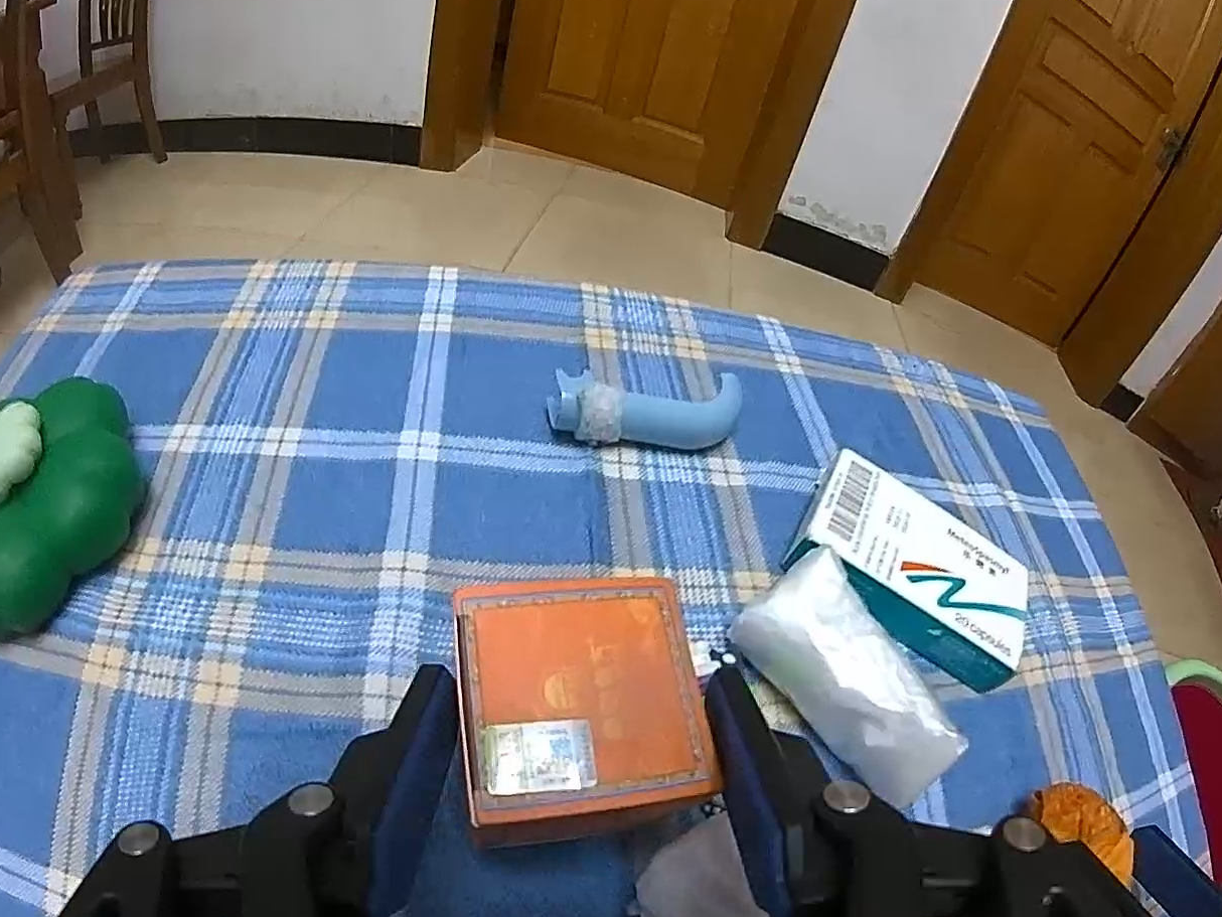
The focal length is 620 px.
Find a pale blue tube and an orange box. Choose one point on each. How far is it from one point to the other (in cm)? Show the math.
Pale blue tube: pixel (589, 408), depth ~ 19.4 cm
Orange box: pixel (578, 690), depth ~ 10.5 cm
Gap across the image ~ 6.5 cm
Depth gap = 19.4 - 10.5 = 8.9 cm
Total distance = sqrt(gap across the image**2 + depth gap**2) = sqrt(6.5**2 + 8.9**2) = 11.0 cm
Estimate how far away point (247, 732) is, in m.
0.13
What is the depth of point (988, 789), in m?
0.15
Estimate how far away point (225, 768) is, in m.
0.12
